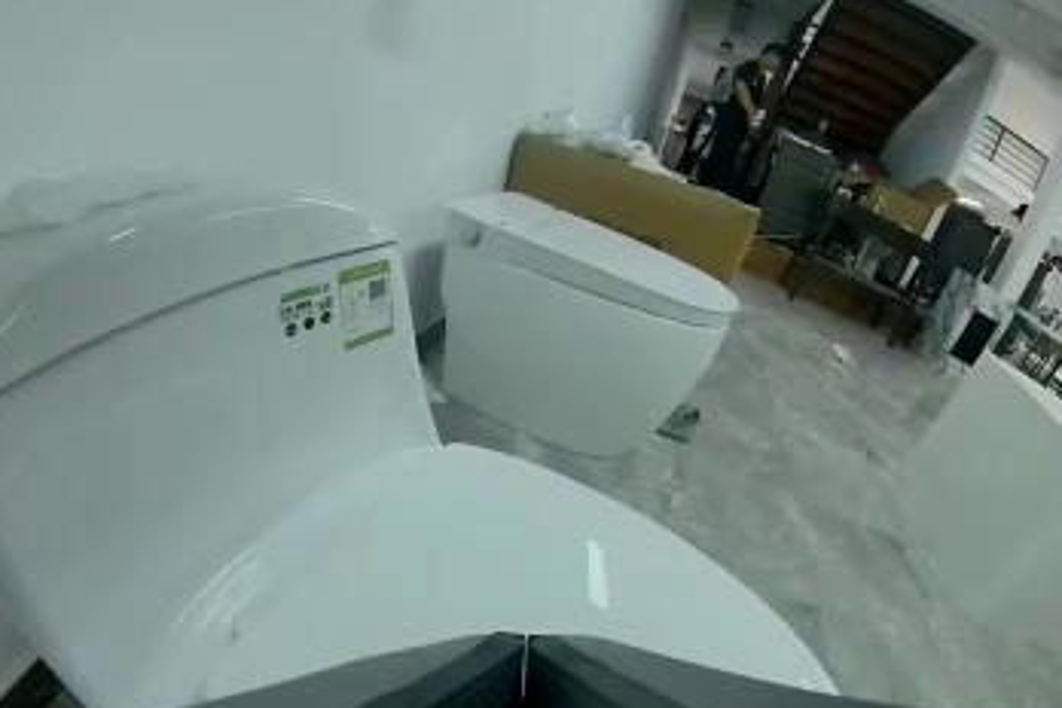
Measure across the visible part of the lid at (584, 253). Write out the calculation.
Actual span ≈ 66.2 cm
Opposite edges: (453, 205), (733, 309)
Span in pixels = √((733 − 453)² + (309 − 205)²) = 299 px
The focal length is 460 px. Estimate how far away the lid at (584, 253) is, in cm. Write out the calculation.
Distance from the camera = focal length × actual span / span in pixels = 460 × 66.2 / 299 = 101.8 cm
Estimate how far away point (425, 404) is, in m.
0.49
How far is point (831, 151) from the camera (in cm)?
351.3
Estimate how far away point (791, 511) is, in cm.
118.3
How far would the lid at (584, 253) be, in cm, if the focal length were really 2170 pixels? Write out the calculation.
Distance from the camera = focal length × actual span / span in pixels = 2170 × 66.2 / 299 = 480.4 cm
